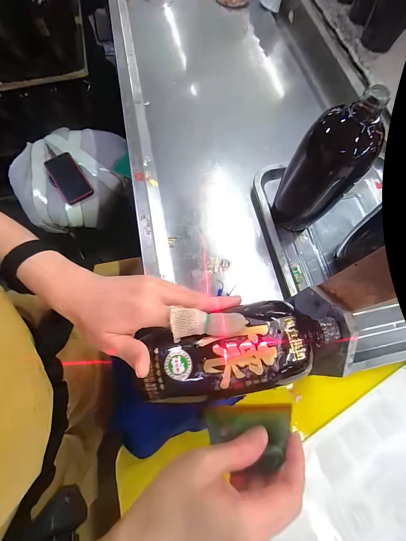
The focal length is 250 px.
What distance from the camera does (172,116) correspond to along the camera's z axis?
1.14 metres

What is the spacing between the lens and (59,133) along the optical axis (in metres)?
0.81

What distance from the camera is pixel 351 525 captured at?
0.27 metres

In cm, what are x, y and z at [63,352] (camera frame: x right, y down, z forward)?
(-19.5, 11.6, 34.4)

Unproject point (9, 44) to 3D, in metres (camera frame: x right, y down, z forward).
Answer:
(-0.551, -0.644, 0.699)

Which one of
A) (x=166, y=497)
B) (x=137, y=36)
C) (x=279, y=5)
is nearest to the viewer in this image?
(x=166, y=497)

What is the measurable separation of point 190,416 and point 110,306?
15.5 centimetres

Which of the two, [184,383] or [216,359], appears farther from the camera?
[184,383]

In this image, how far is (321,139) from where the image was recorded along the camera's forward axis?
0.29 metres

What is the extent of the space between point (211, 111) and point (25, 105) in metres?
0.71

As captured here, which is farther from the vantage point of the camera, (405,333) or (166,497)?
(405,333)

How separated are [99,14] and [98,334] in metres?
1.81

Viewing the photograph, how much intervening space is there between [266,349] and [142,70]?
113.1 cm

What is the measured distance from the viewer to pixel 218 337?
22.4 cm

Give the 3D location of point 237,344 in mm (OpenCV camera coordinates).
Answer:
(31, 66, 218)

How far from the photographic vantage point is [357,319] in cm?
36.9

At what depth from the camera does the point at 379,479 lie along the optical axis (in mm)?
289

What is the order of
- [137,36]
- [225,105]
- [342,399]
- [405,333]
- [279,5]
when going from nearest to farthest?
1. [342,399]
2. [405,333]
3. [279,5]
4. [137,36]
5. [225,105]

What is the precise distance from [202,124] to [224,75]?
0.815ft

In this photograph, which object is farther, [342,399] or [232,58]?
[232,58]

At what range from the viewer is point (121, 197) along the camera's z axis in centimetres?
77.1

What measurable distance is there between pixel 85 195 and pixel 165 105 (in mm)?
664

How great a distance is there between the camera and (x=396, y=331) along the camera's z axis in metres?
0.36
